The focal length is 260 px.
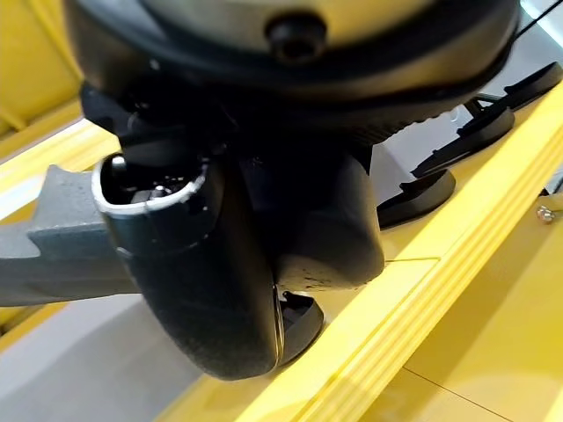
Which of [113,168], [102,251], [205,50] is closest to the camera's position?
[205,50]

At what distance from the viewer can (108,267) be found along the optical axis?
0.09m

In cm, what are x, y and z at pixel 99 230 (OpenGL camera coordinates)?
(-5.3, -0.3, -7.8)

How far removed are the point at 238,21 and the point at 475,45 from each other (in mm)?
37

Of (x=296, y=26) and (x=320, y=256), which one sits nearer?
(x=296, y=26)

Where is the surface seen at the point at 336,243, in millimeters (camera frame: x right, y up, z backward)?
(17, -7, -79)

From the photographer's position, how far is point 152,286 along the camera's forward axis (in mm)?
63

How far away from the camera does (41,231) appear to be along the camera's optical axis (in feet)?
0.26

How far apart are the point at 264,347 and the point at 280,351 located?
0.02 meters

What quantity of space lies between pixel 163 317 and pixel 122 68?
5.9 centimetres

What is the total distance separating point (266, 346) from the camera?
0.272 feet

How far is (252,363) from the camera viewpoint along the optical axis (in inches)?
3.34

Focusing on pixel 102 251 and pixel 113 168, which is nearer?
pixel 113 168

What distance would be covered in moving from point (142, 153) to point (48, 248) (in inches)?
2.35

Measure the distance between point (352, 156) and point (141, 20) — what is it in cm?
5.9

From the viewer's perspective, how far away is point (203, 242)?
0.06 meters

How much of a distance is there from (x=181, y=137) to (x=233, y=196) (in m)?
0.02

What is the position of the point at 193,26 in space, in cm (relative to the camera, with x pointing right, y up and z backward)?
(-1.2, 2.6, -3.5)

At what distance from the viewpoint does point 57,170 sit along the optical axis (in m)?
0.11

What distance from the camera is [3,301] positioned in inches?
4.58

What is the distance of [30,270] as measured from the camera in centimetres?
9.5

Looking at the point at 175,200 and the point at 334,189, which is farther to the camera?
the point at 334,189

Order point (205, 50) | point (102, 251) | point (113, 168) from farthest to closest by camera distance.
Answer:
1. point (102, 251)
2. point (113, 168)
3. point (205, 50)
